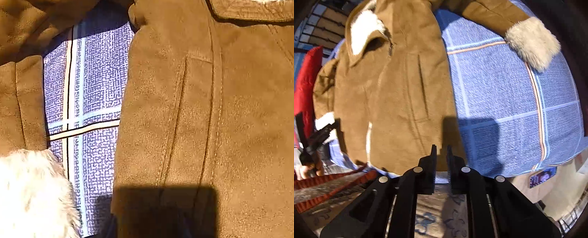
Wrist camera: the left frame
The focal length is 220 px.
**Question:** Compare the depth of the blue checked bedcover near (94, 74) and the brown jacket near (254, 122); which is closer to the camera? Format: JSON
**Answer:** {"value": "brown jacket"}

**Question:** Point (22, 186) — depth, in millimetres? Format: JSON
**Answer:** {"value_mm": 156}

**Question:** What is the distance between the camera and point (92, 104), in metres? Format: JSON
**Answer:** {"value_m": 0.209}

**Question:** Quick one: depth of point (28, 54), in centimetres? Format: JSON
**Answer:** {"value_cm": 23.6}

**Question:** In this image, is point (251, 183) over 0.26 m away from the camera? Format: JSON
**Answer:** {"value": false}

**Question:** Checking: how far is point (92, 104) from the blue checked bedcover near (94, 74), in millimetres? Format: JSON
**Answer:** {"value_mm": 35}

